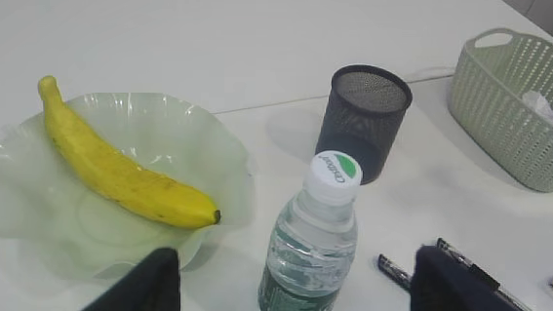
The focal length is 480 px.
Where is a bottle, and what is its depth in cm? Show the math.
Location: (311, 249)
Endpoints: (271, 234), (350, 263)
Apparent size = sqrt((350 - 271)^2 + (263 - 234)^2) = 84 px
True size ≈ 5.6 cm
Distance = focal length * true size / apparent size = 480 * 5.6 / 84 = 32.0 cm
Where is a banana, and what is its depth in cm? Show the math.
Location: (148, 194)
Endpoints: (44, 111), (195, 227)
Apparent size = sqrt((195 - 44)^2 + (227 - 111)^2) = 190 px
True size ≈ 17.3 cm
Distance = focal length * true size / apparent size = 480 * 17.3 / 190 = 43.7 cm
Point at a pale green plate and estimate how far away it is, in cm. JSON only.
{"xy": [40, 205], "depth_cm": 42.2}
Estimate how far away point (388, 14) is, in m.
0.841
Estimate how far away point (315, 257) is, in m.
0.303
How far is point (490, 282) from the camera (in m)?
0.453
